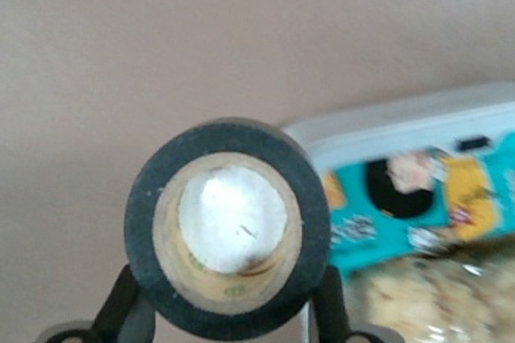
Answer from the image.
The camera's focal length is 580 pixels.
i wonder if the tape roll @ (225, 209) is wider than 9 centimeters
Answer yes or no.
No
